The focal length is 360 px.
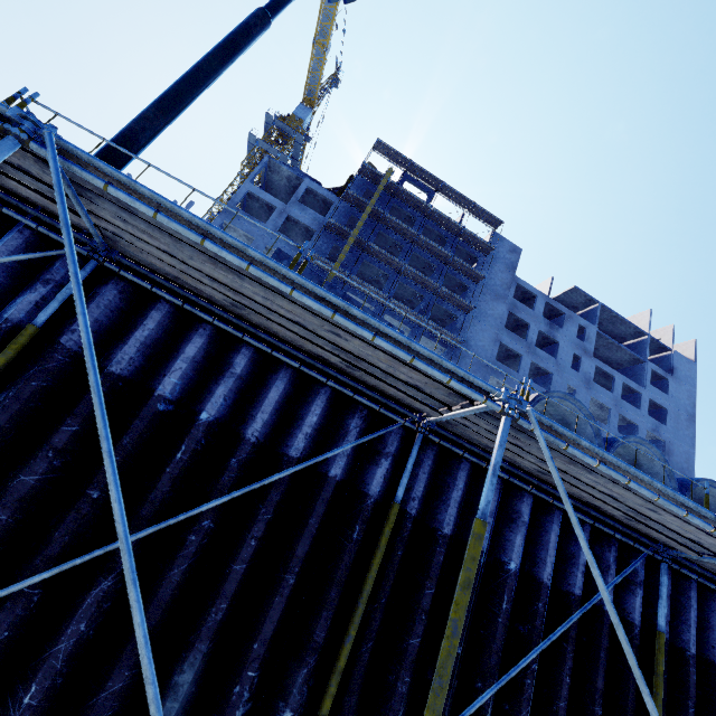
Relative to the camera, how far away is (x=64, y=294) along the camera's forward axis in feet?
11.5

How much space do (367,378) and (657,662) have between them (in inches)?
201

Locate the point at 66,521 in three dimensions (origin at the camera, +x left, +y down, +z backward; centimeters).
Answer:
(254, 143, -312)

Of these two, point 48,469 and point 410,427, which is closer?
point 48,469

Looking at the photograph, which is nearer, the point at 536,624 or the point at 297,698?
the point at 297,698

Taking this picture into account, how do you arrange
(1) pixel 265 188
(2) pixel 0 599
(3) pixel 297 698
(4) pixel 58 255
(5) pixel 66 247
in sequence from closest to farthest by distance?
(5) pixel 66 247 < (2) pixel 0 599 < (3) pixel 297 698 < (4) pixel 58 255 < (1) pixel 265 188

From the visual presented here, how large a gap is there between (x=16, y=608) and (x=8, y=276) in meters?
3.00

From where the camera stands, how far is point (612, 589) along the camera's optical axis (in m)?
4.68

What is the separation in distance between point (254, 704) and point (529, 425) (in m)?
3.54

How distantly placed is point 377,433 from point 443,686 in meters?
2.30

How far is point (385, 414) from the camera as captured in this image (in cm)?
423

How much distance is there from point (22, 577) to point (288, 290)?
3233mm

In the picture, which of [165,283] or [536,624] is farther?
[536,624]

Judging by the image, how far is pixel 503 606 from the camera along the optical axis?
4145 millimetres

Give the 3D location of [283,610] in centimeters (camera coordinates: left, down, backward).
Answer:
(72, 244, -346)

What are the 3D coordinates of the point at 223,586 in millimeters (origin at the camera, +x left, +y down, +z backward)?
(1262, 2142, -3352)

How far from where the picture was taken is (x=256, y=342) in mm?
3959

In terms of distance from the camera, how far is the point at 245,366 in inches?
158

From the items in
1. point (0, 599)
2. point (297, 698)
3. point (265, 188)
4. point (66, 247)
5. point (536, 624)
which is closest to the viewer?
point (66, 247)

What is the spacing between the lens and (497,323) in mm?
36844

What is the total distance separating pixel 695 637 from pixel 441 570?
3.98 metres

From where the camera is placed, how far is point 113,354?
365 cm

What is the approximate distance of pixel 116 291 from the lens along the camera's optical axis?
3.78m
